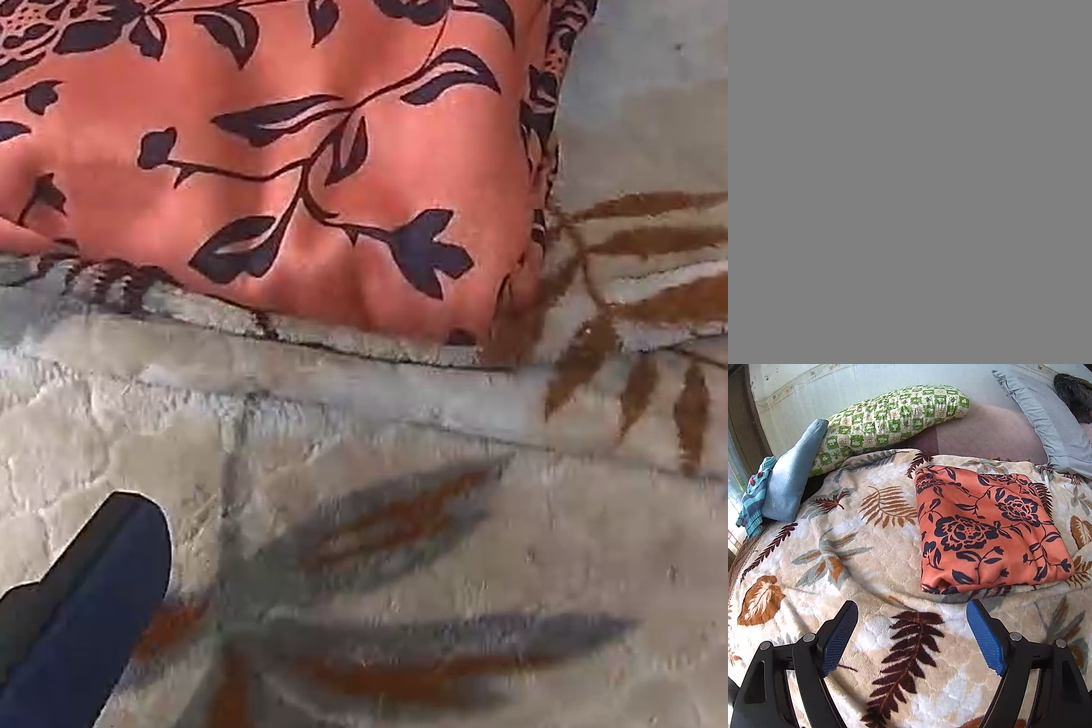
Prompt: Depth estimate for the orange floral garment @ x=278, y=56, please. I need it in mm. Just the number.
Response: 224

Prompt: Out of the point at x=210, y=67 and the point at x=455, y=245, which is closer in?
Response: point at x=455, y=245

Prompt: how far is it the point at x=232, y=164 to the point at x=652, y=476
I need it in mm. Just the number.
Response: 143

Prompt: Quick one: depth of the point at x=255, y=575, in mm? Just the number.
Response: 213

Prompt: What's the as-the-crow-flies distance from the orange floral garment @ x=278, y=56 to the point at x=455, y=245, in mm? Just the number.
Response: 87

